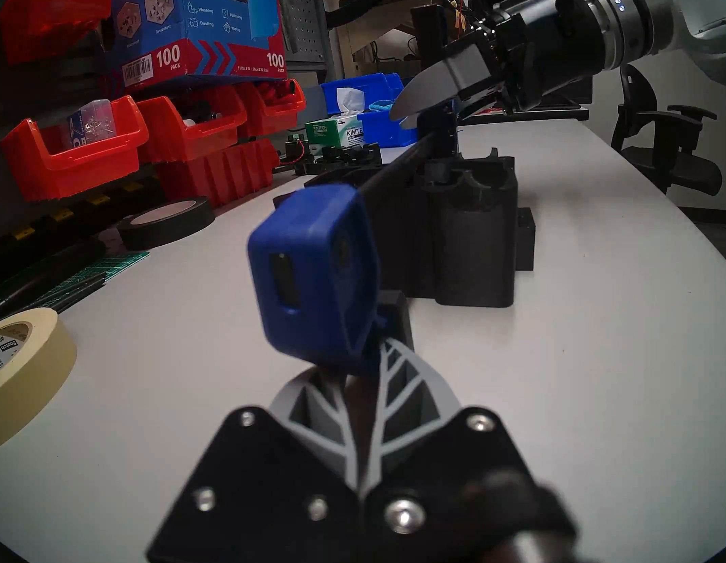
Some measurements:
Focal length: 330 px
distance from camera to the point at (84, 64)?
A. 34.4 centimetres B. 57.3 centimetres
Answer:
A. 34.4 centimetres
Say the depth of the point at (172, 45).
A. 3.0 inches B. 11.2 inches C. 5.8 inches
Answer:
B. 11.2 inches
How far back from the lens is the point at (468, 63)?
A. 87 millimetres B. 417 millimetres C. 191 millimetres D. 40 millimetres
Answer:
C. 191 millimetres
